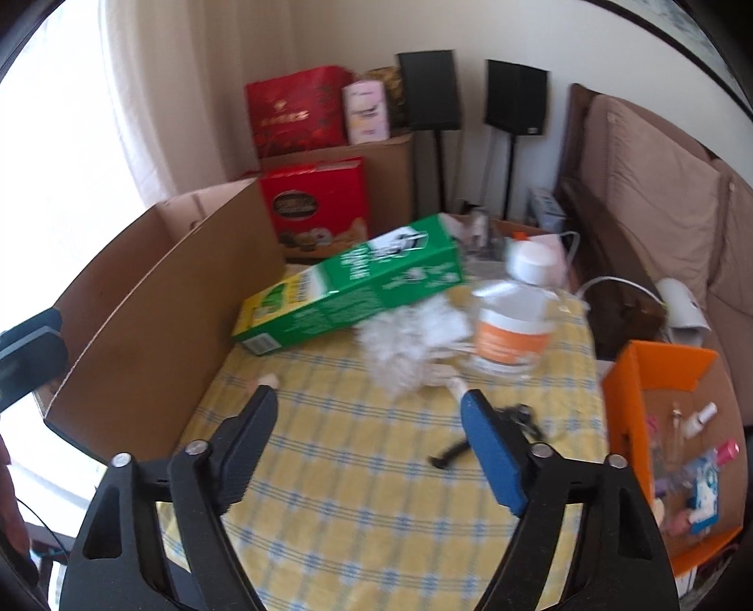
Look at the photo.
Tell me how wide the green carton is. Answer: around 66 millimetres
